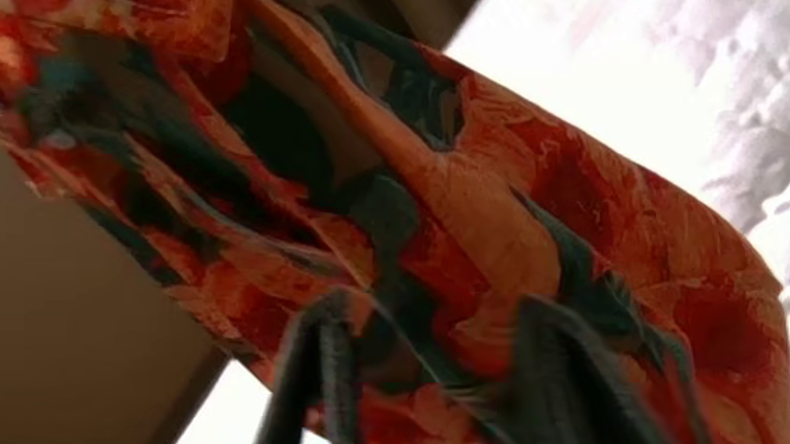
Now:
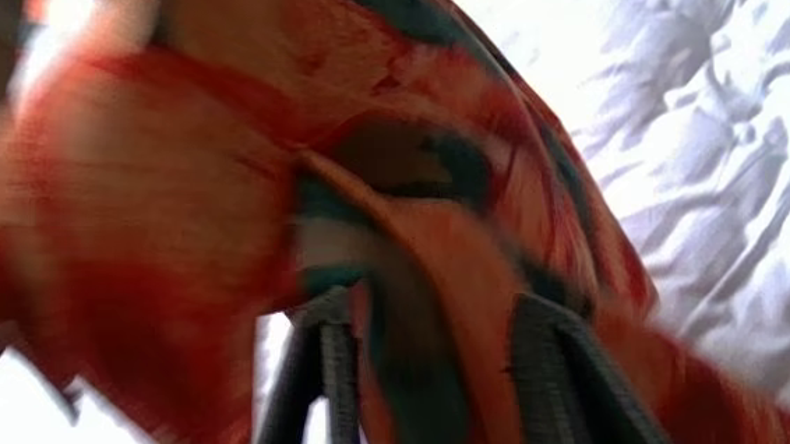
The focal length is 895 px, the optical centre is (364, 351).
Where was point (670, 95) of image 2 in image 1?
[768, 203]
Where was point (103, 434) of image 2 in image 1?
out of view
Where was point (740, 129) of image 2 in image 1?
out of view
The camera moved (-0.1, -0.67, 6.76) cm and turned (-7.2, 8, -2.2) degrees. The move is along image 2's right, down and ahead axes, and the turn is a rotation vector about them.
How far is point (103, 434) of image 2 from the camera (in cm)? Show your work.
Same point in image 1: out of view, so can't triangulate
Depth ≈ 85.5 cm
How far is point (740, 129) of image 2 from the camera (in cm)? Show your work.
Same point in image 1: out of view, so can't triangulate
Depth ≈ 67.7 cm
